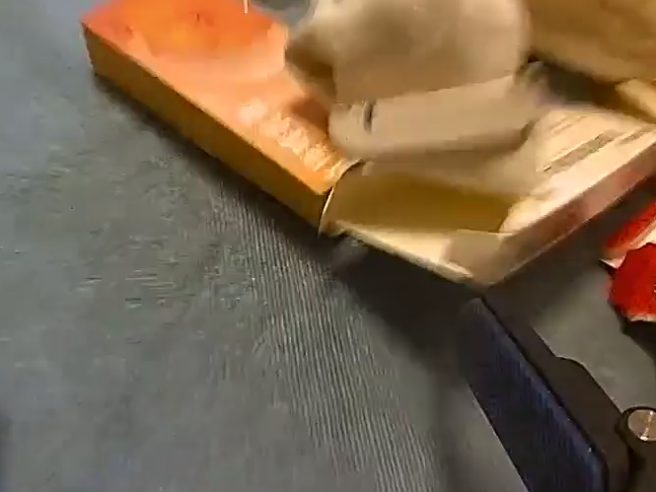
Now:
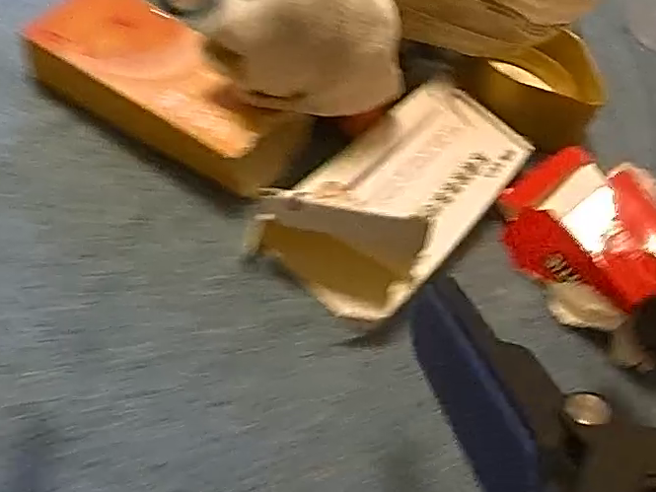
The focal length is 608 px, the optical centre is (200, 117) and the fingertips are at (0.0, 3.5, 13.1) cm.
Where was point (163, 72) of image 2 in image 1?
[244, 77]
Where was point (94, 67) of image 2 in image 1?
[164, 68]
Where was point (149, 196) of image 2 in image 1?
[218, 227]
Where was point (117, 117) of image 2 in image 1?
[189, 128]
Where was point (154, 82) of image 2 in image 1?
[234, 88]
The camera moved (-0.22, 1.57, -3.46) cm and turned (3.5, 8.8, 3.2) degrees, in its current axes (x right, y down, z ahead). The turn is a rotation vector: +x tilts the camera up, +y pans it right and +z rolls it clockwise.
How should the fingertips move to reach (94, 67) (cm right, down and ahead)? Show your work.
Match in image 1: (164, 68)
Lens distortion: small
Without the rotation = (164, 68) rotated by (-3.5, -8.8, -3.2) degrees = (67, 109)
Disparity in y = 109 − 67 = 42 px
Pixels from centre = 109 − 117 = -8 px
Depth = (focal length × move down − pixels from centre × move ahead) ÷ disparity = (608 × 1.57 − (-8) × (-3.46)) ÷ 42 = (954.56 − 27.68) ÷ 42 = 926.88 ÷ 42 = 22.1 cm
Right of the camera = (x − centre x) × depth ÷ focal length = (94 − 200) × 22.1 ÷ 608 = -3.9 cm
Down from the camera = (y − centre y) × depth ÷ focal length = (67 − 117) × 22.1 ÷ 608 = -1.8 cm
From the fingertips = (right, down, depth) − fingertips = (-3.9, -1.8, 22.1) − (0.0, 3.5, 13.1) = (-3.9, -5.3, 9.0) cm
Is that point where the fingertips would close? no
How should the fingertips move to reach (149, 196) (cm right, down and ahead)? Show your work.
Match in image 1: (218, 227)
Lens distortion: small
Without the rotation = (218, 227) rotated by (-3.5, -8.8, -3.2) degrees = (131, 268)
Disparity in y = 268 − 196 = 72 px
Pixels from centre = 268 − 117 = 151 px
Depth = (focal length × move down − pixels from centre × move ahead) ÷ disparity = (608 × 1.57 − 151 × (-3.46)) ÷ 72 = (954.56 − (-522.46)) ÷ 72 = 1477.02 ÷ 72 = 20.5 cm
Right of the camera = (x − centre x) × depth ÷ focal length = (149 − 200) × 20.5 ÷ 608 = -1.7 cm
Down from the camera = (y − centre y) × depth ÷ focal length = (196 − 117) × 20.5 ÷ 608 = 2.7 cm
From the fingertips = (right, down, depth) − fingertips = (-1.7, 2.7, 20.5) − (0.0, 3.5, 13.1) = (-1.7, -0.8, 7.4) cm
Is that point where the fingertips would close? no
